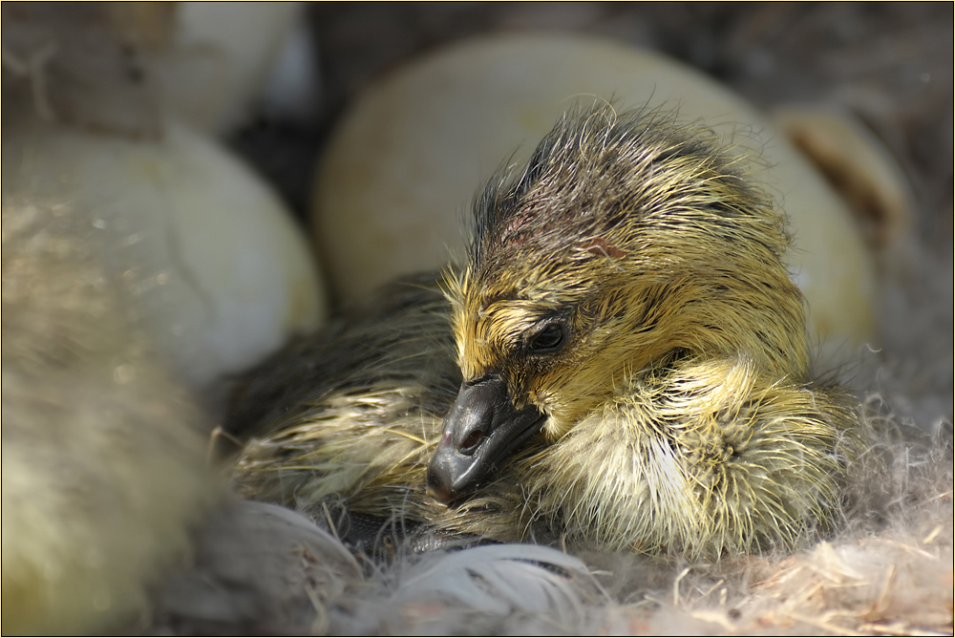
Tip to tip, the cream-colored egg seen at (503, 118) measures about 3.1 in.
